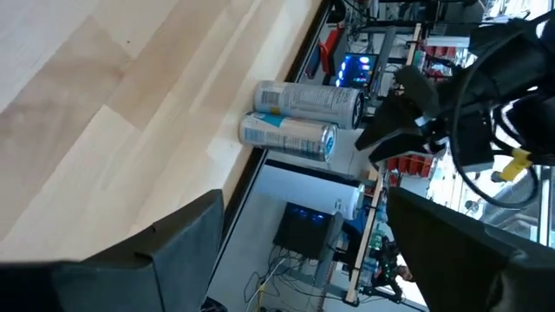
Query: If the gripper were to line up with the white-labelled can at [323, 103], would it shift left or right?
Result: right
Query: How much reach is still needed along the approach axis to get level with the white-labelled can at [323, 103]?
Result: approx. 286 millimetres
